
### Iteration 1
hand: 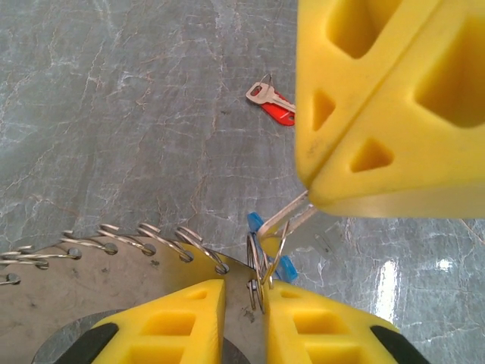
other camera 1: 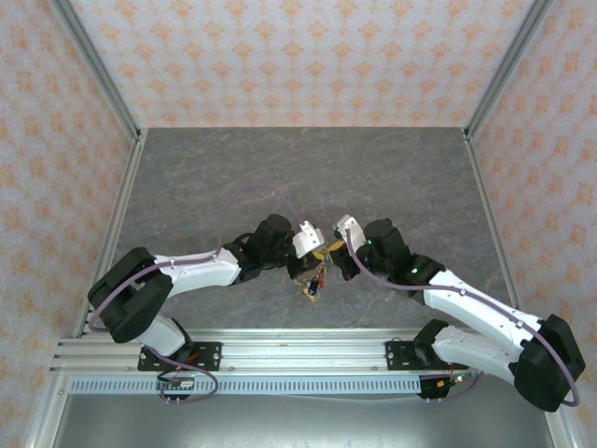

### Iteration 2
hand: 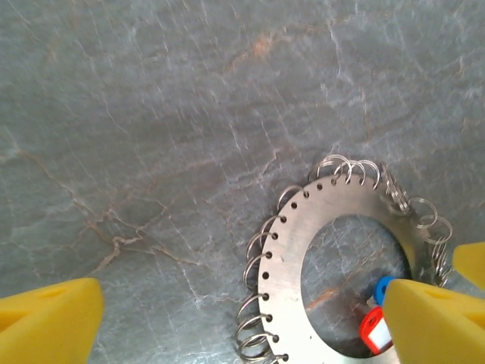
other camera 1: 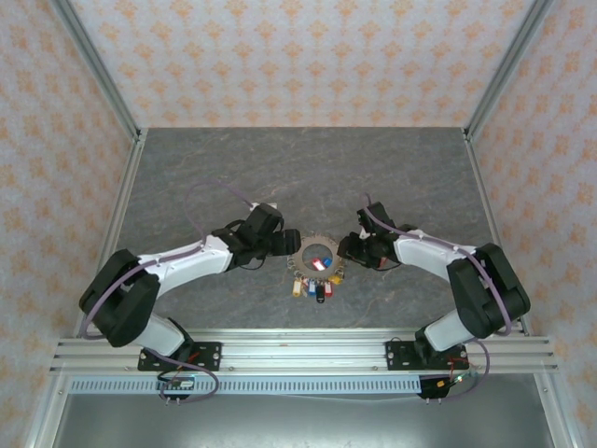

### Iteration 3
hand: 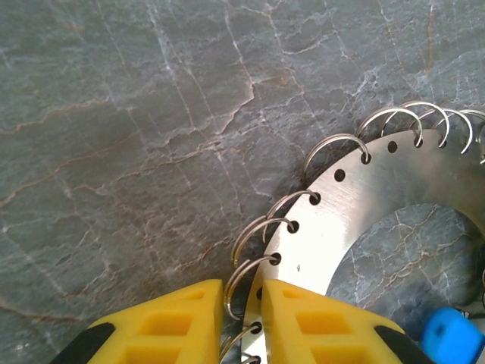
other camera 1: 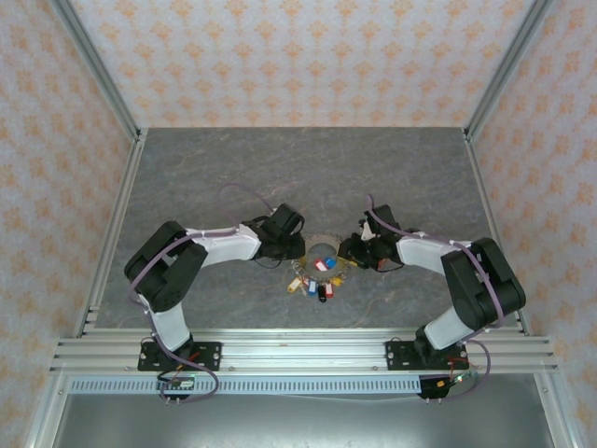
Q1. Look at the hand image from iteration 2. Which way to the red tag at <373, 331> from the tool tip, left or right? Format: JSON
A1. {"value": "right"}

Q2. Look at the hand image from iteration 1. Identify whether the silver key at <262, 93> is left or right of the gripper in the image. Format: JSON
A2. {"value": "right"}

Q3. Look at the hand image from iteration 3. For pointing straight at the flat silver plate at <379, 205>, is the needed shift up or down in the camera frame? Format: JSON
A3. {"value": "up"}

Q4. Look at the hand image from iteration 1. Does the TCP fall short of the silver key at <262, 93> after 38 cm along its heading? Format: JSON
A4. {"value": false}

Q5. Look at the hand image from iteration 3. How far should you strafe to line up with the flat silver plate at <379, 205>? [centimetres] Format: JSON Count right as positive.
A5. {"right_cm": 5.1}

